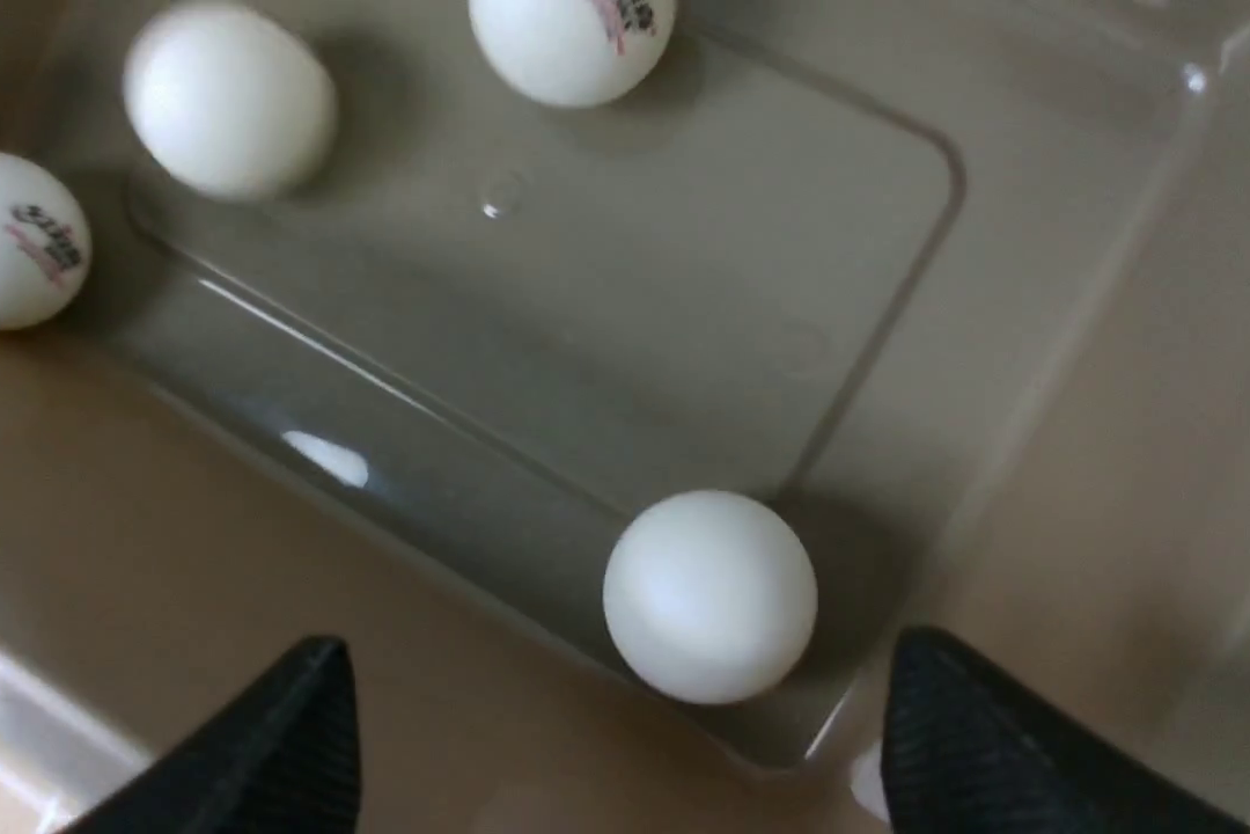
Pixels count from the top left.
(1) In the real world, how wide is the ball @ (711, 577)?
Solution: It measures about 1.5 inches.
